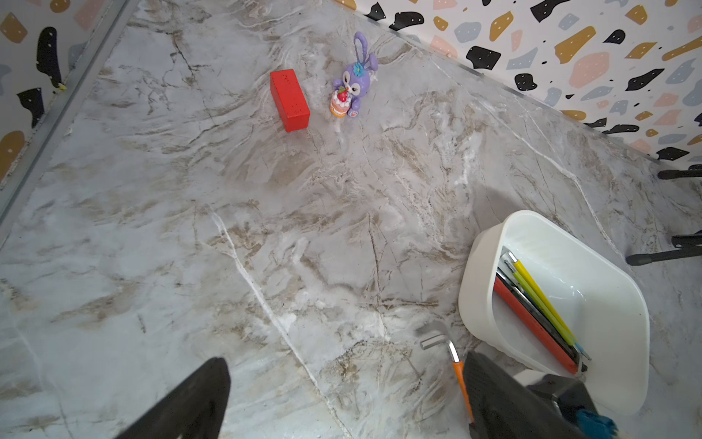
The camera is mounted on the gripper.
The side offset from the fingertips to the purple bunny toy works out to 0.3 in to the right.
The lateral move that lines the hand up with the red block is 2.6 in to the left.
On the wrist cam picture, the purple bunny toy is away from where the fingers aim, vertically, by 4.1 in up.
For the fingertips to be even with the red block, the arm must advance 10.0 in.
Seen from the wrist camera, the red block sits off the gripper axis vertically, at 3.3 in up.
